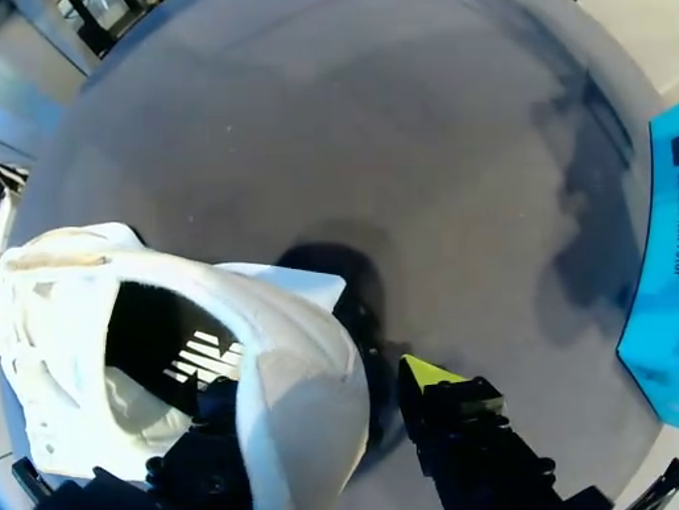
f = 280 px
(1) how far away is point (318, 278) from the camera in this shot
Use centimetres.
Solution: 14.3 centimetres
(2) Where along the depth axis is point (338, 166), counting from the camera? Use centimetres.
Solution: 16.0 centimetres
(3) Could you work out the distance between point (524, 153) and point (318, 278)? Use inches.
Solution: 6.7 inches
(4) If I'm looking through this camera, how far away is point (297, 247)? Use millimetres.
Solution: 155 millimetres
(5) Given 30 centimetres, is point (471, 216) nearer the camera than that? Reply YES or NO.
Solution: YES
